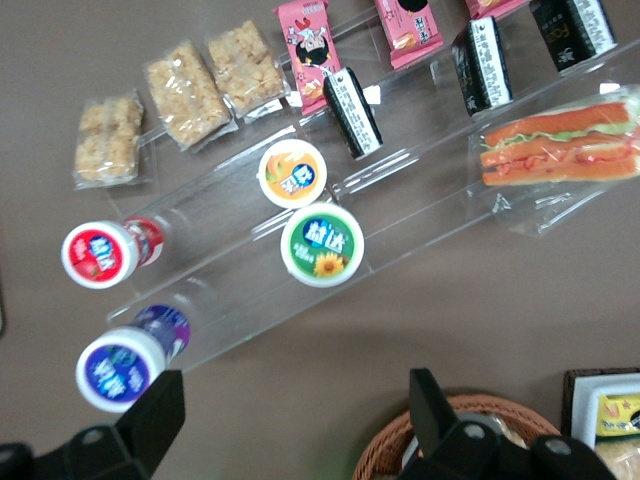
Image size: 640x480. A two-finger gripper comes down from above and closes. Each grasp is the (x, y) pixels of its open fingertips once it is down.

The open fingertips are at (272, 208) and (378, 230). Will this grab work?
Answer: Yes

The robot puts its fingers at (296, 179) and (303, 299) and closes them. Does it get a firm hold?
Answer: Yes

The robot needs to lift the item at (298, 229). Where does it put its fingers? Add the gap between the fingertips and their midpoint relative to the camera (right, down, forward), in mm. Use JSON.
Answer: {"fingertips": [[269, 242], [373, 236]], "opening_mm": 76, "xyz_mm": [-2, -1, 285]}

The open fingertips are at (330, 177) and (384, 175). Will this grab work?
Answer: No

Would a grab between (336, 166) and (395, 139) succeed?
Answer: No

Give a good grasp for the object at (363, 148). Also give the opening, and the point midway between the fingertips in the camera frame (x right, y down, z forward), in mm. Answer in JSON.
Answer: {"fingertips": [[325, 130], [376, 106]], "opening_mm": 53, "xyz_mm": [25, -113, 357]}

